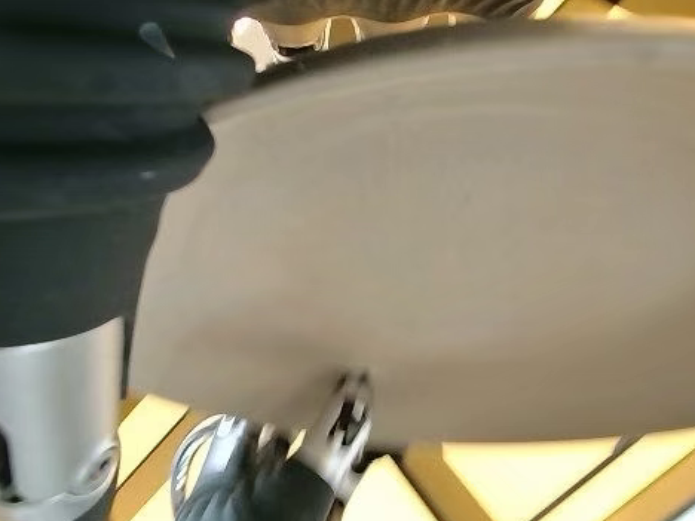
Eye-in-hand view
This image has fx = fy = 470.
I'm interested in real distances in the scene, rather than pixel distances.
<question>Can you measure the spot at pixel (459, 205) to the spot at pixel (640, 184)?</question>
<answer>about 40 mm</answer>
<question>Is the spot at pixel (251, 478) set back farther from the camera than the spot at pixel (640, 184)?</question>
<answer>yes</answer>
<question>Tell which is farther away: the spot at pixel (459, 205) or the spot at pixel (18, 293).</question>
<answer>the spot at pixel (459, 205)</answer>
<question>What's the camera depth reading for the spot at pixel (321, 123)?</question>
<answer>about 90 mm</answer>
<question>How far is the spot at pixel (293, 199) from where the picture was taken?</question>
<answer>about 115 mm</answer>
